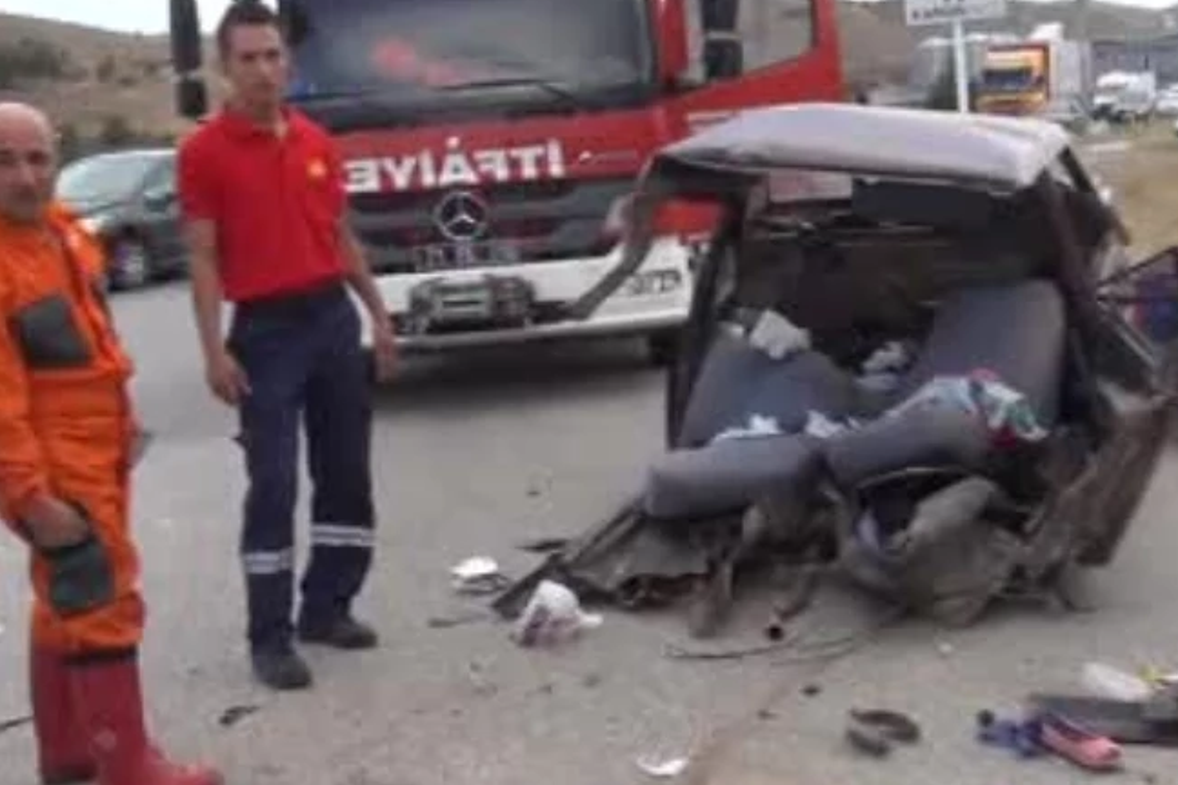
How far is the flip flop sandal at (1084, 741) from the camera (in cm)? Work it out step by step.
Edges: (1038, 728), (1123, 764)
True size: about 21.1 cm
Size in the image = sqrt((1123 - 1038)^2 + (764 - 728)^2) = 92 px
Focal length: about 2060 px
Distance = focal length * true size / size in the image = 2060 * 21.1 / 92 = 472.5 cm
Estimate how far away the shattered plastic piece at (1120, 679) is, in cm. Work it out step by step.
Edges: (1079, 672), (1150, 694)
True size: about 18.6 cm
Size in the image = sqrt((1150 - 1079)^2 + (694 - 672)^2) = 74 px
Distance = focal length * true size / size in the image = 2060 * 18.6 / 74 = 517.8 cm
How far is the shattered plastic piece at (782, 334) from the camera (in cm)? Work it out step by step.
Edges: (758, 315), (809, 348)
True size: about 20.3 cm
Size in the image = sqrt((809 - 758)^2 + (348 - 315)^2) = 61 px
Distance = focal length * true size / size in the image = 2060 * 20.3 / 61 = 685.5 cm
